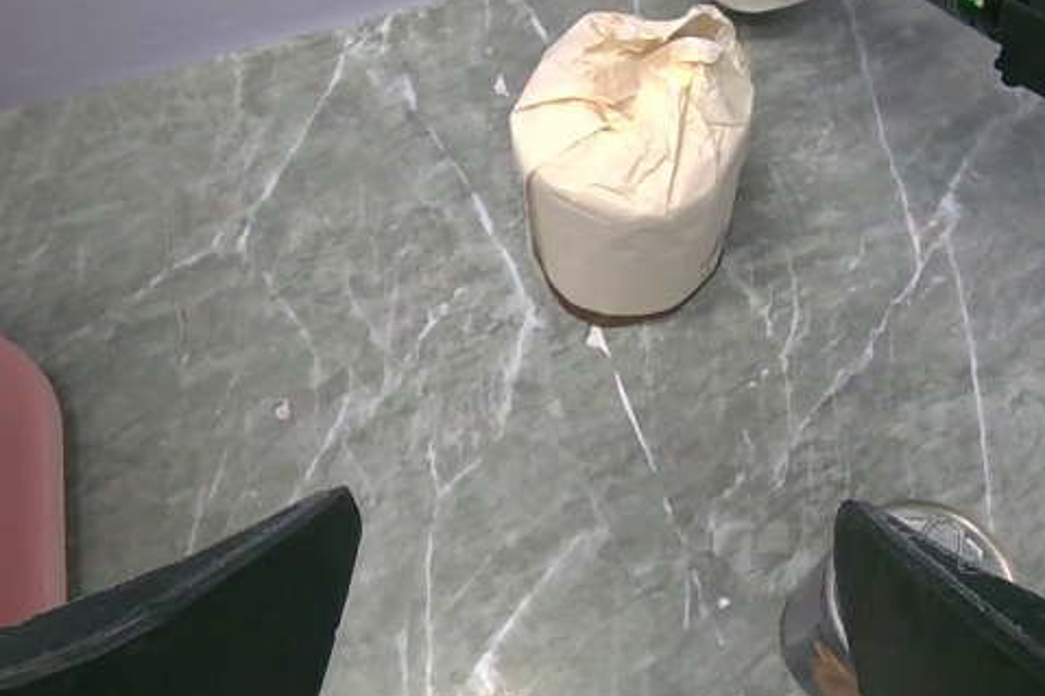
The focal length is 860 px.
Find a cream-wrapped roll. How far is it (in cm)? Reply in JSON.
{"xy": [631, 116], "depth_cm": 39.3}
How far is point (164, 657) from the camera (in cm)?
9.0
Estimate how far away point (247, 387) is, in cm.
47.1
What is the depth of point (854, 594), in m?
0.137
